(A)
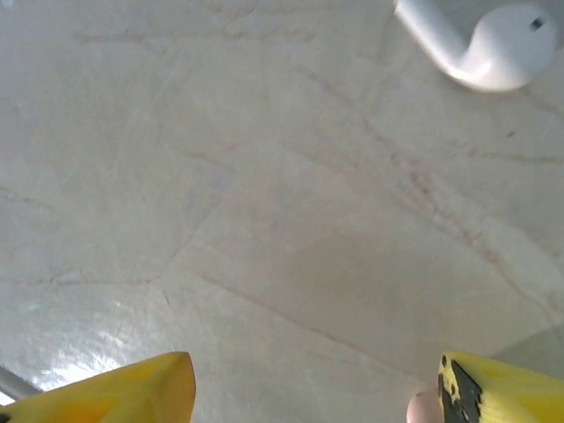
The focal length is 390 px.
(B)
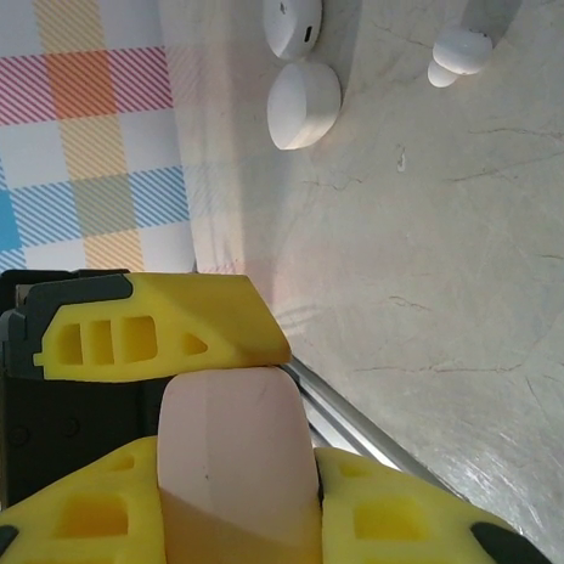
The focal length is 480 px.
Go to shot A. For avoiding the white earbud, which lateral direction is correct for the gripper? left
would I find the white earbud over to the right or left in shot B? right
